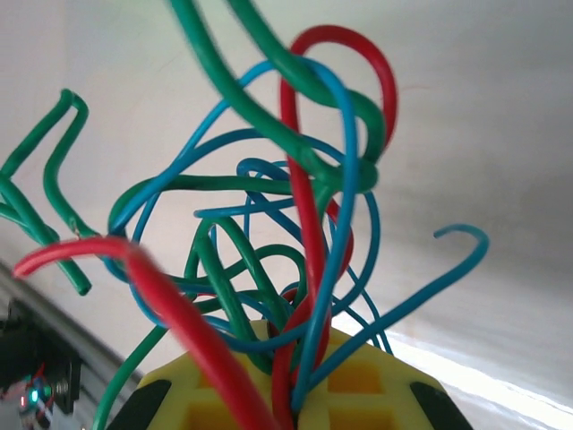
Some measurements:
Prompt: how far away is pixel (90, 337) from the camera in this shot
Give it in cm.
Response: The depth is 35.7 cm.

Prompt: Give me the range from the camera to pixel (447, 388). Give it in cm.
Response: Somewhere near 15.0 cm.

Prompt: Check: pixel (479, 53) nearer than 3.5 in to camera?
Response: No.

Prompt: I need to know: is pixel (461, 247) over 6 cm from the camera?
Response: Yes.

